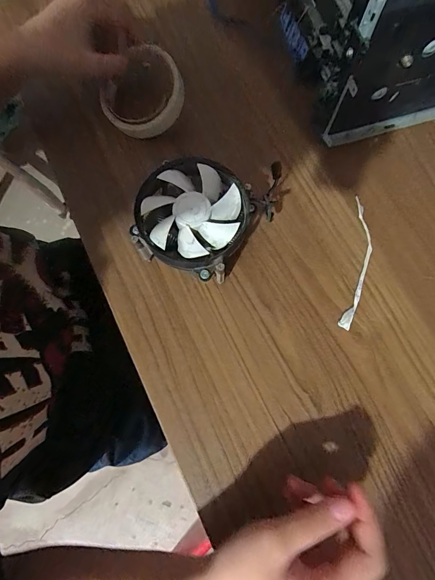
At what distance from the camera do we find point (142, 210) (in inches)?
10.81

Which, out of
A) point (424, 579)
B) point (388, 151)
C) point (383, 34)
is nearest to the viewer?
point (383, 34)

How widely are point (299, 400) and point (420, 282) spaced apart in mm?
169

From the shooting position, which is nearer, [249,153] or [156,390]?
[156,390]

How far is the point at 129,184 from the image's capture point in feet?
1.141

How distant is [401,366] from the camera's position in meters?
0.307

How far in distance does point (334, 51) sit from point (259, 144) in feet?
0.354

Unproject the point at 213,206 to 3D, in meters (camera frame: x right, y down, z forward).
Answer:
(-0.004, -0.069, 0.273)

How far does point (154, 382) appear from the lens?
305 millimetres

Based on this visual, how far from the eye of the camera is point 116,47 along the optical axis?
355 mm

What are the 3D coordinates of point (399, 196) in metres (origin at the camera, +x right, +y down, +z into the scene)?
(0.192, -0.099, 0.346)

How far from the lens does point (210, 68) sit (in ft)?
1.295

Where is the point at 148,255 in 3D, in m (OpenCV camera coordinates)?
(-0.066, -0.033, 0.311)

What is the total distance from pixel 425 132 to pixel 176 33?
0.315m

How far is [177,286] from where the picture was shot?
32.6cm

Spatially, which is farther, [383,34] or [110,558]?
[110,558]

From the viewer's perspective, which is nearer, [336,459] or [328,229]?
[336,459]

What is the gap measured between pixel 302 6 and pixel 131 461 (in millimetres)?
600

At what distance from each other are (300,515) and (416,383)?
0.168m

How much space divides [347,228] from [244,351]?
0.164m

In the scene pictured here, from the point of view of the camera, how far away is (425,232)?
33.7 cm

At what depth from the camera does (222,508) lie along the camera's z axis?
27.7 centimetres

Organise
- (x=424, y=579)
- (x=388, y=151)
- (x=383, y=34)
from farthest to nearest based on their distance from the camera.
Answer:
1. (x=388, y=151)
2. (x=424, y=579)
3. (x=383, y=34)
